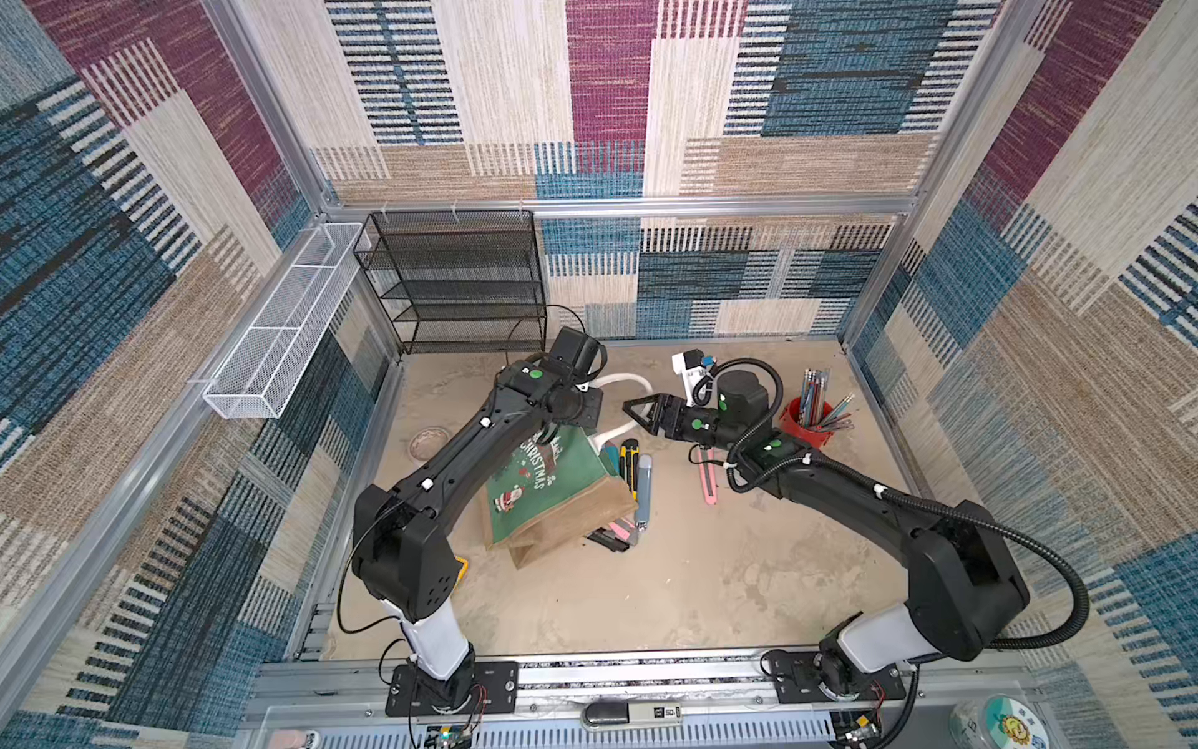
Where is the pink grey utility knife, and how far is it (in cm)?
(631, 534), 89.9 cm
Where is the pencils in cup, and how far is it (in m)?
(813, 383), 0.948 m
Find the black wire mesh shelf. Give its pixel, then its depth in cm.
(438, 280), 112.5 cm
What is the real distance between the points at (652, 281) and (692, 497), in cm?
51.6
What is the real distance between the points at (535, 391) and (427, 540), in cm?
21.1
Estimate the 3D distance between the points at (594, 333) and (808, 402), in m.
0.558
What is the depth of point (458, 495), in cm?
48.5
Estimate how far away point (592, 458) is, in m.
0.789
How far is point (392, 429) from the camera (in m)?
1.080
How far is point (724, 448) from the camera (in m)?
0.711
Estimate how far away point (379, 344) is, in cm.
120.7
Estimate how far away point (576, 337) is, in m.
0.650
